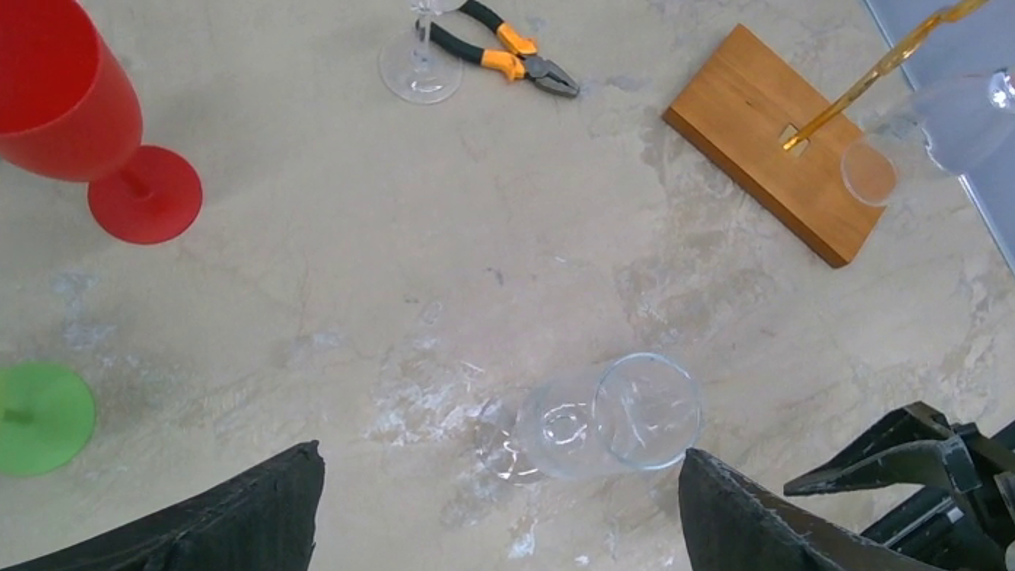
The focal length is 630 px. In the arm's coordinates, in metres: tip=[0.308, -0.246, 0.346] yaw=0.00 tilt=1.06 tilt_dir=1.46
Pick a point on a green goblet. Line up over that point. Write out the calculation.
Green goblet: pixel (25, 418)
Going straight down, the gripper lands at: (428, 475)
Gap right in the picture ≈ -0.263 m
Gap up in the picture ≈ 0.033 m
Picture right, in the arm's axes = (cos(yaw), sin(yaw)) = (cos(0.00), sin(0.00)) = (1.000, 0.000)
Picture up, in the arm's axes = (-sin(yaw), cos(yaw)) = (0.000, 1.000)
Move = gap right * picture right + gap up * picture up = -0.263 * (1.000, 0.000) + 0.033 * (0.000, 1.000) = (-0.263, 0.033) m
Goal = tip + move = (0.308, -0.246) + (-0.263, 0.033) = (0.045, -0.213) m
Distance to move = sqrt((-0.263)^2 + 0.033^2) = 0.265 m
Lined up before the move (within 0.02 m)? 0.265 >= 0.02, so no
